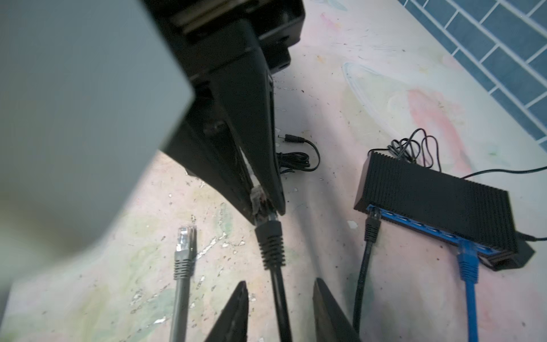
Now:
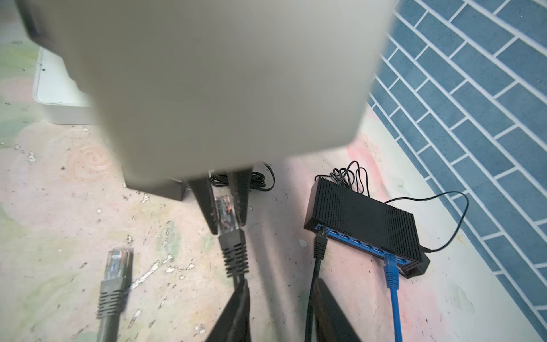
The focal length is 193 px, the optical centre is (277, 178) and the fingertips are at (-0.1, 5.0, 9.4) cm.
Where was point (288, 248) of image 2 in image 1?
[335, 229]
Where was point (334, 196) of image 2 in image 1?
[390, 173]
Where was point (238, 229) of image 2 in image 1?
[272, 220]
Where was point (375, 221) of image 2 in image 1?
[447, 201]
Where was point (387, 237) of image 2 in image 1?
[464, 220]
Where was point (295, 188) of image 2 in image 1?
[344, 166]
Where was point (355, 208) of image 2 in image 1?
[419, 186]
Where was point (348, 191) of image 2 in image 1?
[409, 166]
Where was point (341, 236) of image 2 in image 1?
[399, 218]
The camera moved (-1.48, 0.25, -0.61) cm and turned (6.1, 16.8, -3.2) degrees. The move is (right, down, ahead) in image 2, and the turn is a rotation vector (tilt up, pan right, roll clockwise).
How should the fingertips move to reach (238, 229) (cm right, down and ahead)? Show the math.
Match in image 1: (272, 220)
Lens distortion: small
With the camera's turn undone = (272, 220) rotated by (-6.1, -16.8, 3.2) degrees = (209, 243)
Parallax in x = 209 − 238 = -29 px
Pixels from centre = 209 − 277 = -68 px
Depth = (focal length × move right − pixels from centre × move ahead) / parallax = (193 × (-1.48) − (-68) × (-0.61)) / (-29) = (-285.64 − 41.48) / (-29) = -327.12 / (-29) = 11.3 cm
Right of the camera ≈ -2.3 cm
Down from the camera ≈ 2.8 cm
From the fingertips = (right, down, depth) − fingertips = (-2.3, 2.8, 11.3) − (-0.1, 5.0, 9.4) = (-2.2, -2.2, 1.9) cm
Would closing now pinch that exact spot? no
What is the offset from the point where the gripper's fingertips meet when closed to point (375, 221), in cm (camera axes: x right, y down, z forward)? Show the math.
Match in image 1: (447, 201)
Lens distortion: small
With the camera's turn undone = (447, 201) rotated by (-6.1, -16.8, 3.2) degrees = (366, 223)
Parallax in x = 366 − 375 = -9 px, too small to triangulate
Estimated depth ≈ 24.6 cm
Right of the camera ≈ 12.4 cm
Down from the camera ≈ 5.1 cm
From the fingertips = (right, down, depth) − fingertips = (12.4, 5.1, 24.6) − (-0.1, 5.0, 9.4) = (12.5, 0.1, 15.2) cm
Would closing now pinch that exact spot? no
